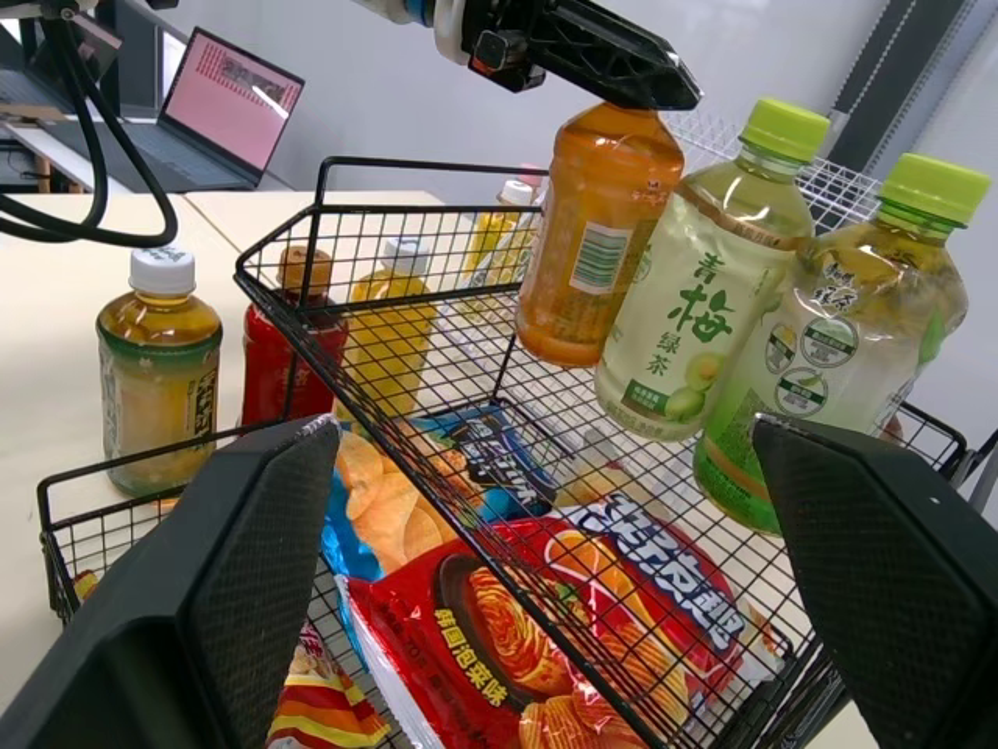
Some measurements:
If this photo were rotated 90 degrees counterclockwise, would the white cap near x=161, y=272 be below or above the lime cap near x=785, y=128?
below
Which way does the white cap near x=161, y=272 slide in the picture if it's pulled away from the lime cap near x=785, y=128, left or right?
left
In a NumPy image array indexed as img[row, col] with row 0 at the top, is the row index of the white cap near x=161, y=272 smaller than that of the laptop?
no
